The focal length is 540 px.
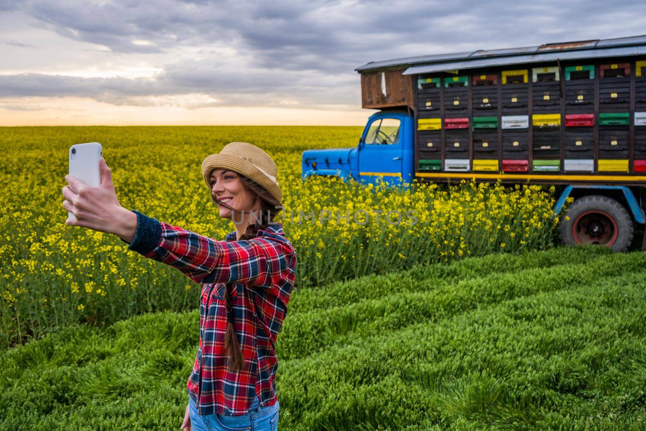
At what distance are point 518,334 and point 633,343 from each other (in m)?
0.96

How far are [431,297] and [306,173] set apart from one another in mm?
6468

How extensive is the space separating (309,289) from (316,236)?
893 mm

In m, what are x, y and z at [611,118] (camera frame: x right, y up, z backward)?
(4.39, 1.47, -8.29)

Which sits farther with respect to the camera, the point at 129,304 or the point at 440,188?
the point at 440,188

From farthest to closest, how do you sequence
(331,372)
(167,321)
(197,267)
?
(167,321), (331,372), (197,267)

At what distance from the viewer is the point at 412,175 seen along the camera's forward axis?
10.1 m

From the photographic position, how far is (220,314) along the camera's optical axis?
1.91 meters

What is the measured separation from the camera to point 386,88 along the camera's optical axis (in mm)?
10680

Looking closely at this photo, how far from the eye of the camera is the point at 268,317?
6.27 feet

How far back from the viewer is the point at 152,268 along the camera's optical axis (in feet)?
19.0

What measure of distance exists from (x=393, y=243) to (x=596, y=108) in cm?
391

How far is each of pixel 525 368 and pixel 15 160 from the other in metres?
19.9

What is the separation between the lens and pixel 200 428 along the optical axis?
2.00m

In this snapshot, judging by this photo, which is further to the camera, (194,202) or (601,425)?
(194,202)

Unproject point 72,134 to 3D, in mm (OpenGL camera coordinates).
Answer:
(-17093, 5510, -37156)

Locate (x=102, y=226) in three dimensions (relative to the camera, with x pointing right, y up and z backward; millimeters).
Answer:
(-530, -26, -1309)

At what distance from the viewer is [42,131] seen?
40.1 meters

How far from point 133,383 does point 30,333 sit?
2.14m

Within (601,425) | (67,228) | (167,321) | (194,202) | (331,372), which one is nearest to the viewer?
(601,425)

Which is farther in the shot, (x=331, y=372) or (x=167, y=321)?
(x=167, y=321)

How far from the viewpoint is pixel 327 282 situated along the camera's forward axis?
664 cm

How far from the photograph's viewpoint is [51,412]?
150 inches
